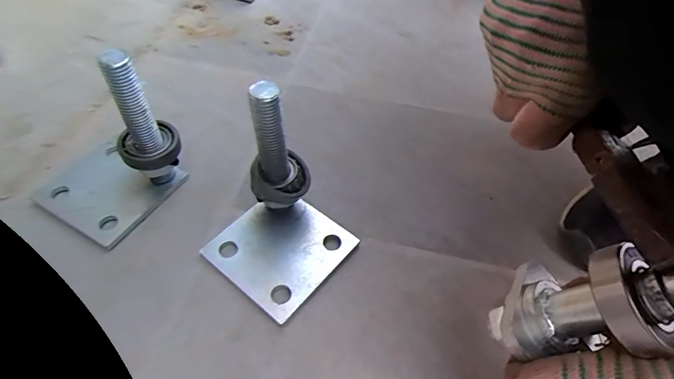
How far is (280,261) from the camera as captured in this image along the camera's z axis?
0.35 meters

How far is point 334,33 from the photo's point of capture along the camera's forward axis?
1.870 ft

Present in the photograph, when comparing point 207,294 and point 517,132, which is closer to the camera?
point 517,132

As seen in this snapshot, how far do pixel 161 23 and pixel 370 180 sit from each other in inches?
14.57

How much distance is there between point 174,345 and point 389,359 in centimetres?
16.1

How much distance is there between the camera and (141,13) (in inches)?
21.42

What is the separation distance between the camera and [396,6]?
2.035 feet

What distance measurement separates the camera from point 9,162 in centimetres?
38.8

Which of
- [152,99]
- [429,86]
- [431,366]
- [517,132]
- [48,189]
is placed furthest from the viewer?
[429,86]

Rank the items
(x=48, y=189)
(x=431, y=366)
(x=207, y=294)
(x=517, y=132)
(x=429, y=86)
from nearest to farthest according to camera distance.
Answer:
1. (x=517, y=132)
2. (x=431, y=366)
3. (x=207, y=294)
4. (x=48, y=189)
5. (x=429, y=86)

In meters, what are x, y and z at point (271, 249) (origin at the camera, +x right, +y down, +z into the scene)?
(-0.056, 0.052, 0.354)

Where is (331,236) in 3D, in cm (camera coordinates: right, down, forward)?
(-0.5, 4.2, 36.5)

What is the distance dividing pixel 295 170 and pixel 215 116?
15.8 centimetres

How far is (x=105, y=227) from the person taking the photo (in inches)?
14.17

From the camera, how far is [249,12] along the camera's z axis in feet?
1.92

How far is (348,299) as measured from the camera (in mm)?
337

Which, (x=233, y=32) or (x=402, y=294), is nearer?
(x=402, y=294)

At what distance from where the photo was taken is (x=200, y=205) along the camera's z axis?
38.1 centimetres

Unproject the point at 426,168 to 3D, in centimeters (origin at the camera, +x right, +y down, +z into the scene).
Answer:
(9.3, -2.2, 42.6)

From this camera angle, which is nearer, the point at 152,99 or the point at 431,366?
the point at 431,366

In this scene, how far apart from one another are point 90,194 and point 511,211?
0.40 meters

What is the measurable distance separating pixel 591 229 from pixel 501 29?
21.3 cm

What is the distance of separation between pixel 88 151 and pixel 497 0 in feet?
1.30
